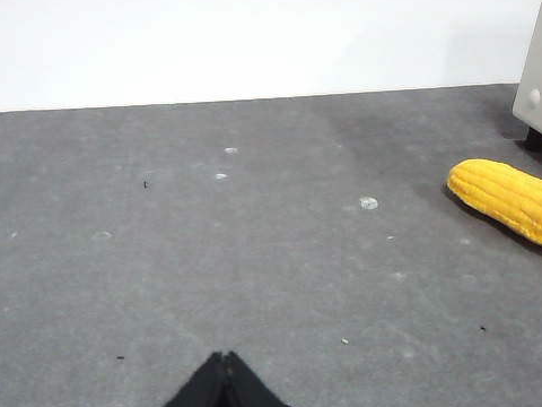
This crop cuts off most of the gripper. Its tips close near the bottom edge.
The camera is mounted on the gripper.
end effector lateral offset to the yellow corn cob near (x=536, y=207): right by 223 mm
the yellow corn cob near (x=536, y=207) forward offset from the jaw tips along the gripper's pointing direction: 255 mm
